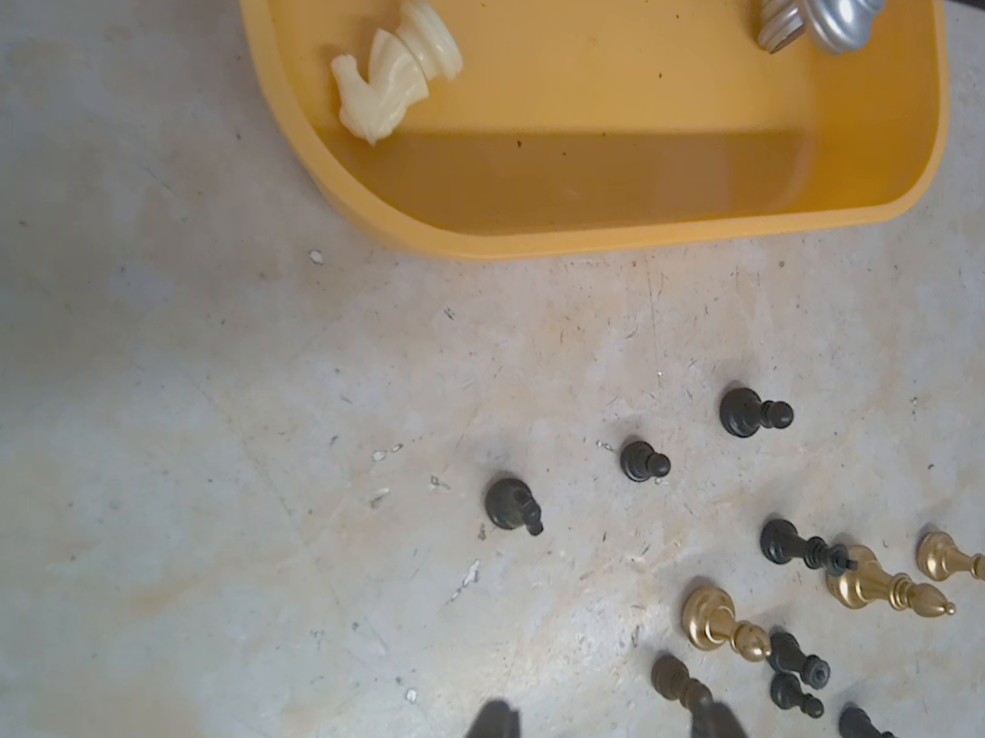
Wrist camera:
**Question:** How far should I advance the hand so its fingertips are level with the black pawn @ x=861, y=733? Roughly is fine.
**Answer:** Approx. 5 in.

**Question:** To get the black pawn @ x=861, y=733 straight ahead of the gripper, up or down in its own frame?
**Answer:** Down.

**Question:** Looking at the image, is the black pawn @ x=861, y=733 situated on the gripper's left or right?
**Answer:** Right.

